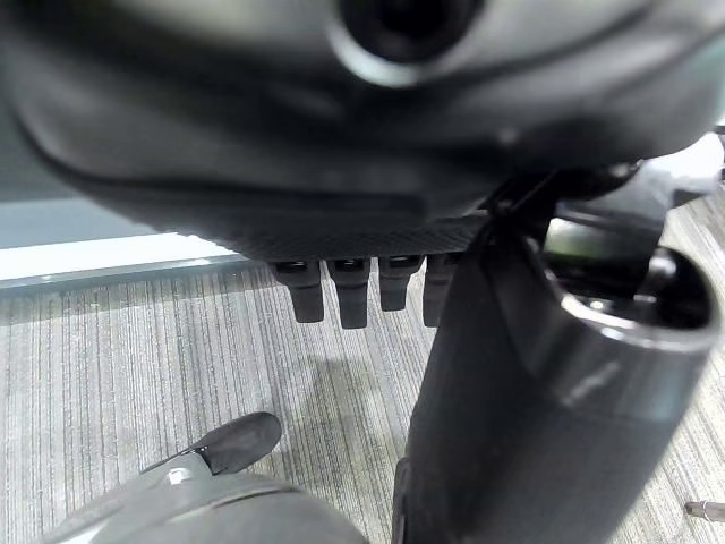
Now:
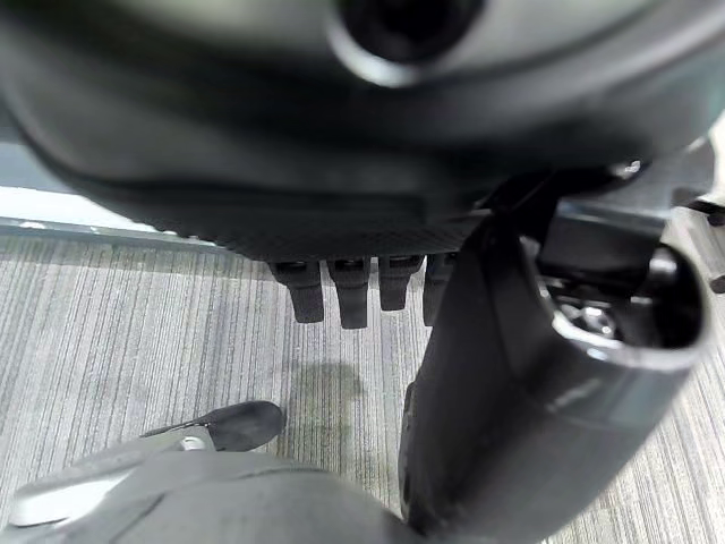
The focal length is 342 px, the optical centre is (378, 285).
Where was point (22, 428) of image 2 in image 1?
[15, 499]
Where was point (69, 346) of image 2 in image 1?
[41, 405]
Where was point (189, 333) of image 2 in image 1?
[163, 363]
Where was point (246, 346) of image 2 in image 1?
[226, 362]
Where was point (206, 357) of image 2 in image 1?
[187, 383]
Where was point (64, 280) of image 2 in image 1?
[17, 340]
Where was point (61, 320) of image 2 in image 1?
[25, 381]
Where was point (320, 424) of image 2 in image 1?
[320, 421]
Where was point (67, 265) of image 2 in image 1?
[17, 324]
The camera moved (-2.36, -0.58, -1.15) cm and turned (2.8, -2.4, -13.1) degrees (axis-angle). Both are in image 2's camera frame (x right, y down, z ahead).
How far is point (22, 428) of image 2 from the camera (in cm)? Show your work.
In image 1: (15, 499)
Lens distortion: too large to triangulate
Estimated depth ≈ 40.1 cm
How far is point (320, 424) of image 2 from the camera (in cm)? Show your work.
In image 1: (320, 421)
Lens distortion: small
Corrected for the turn = (320, 421) rotated by (-2.8, 2.4, 13.1) degrees = (302, 424)
Disparity in x = 302 - 320 = -18 px
Pixels from centre = 302 - 378 = -76 px
Depth = (focal length × move right - pixels from centre × move ahead) / disparity = (342 × (-2.36) - (-76) × (-1.15)) / (-18) = (-807.12 - 87.4) / (-18) = -894.52 / (-18) = 49.7 cm
